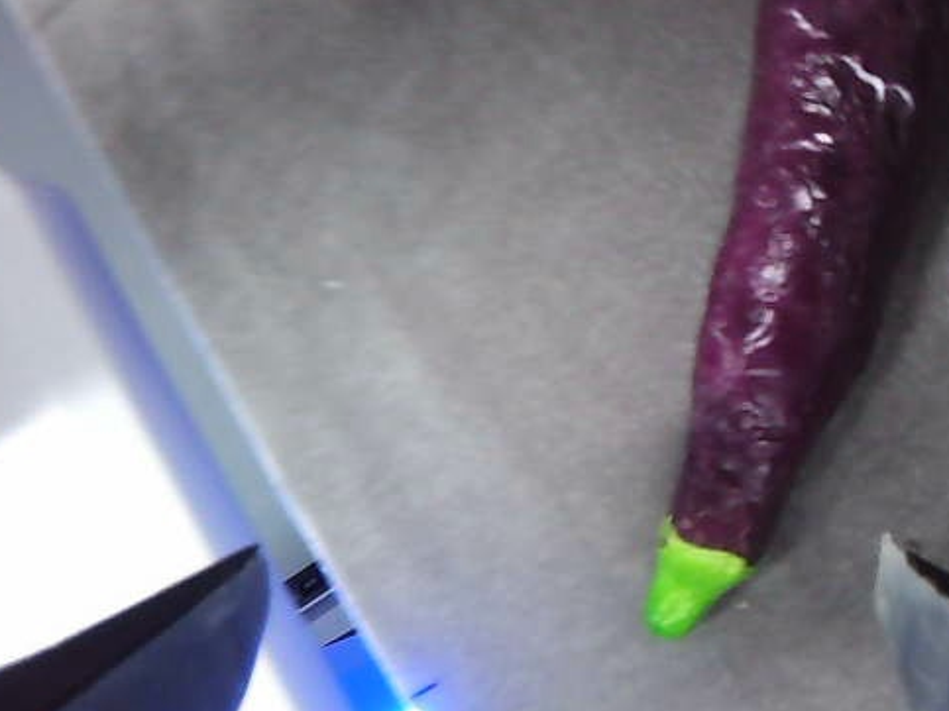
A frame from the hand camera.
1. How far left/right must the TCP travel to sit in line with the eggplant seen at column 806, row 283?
Right by 1.7in
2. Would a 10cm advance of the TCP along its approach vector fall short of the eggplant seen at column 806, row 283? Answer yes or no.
No
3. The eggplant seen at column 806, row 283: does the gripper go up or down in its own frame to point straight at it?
Up
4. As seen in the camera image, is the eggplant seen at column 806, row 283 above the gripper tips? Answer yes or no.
Yes
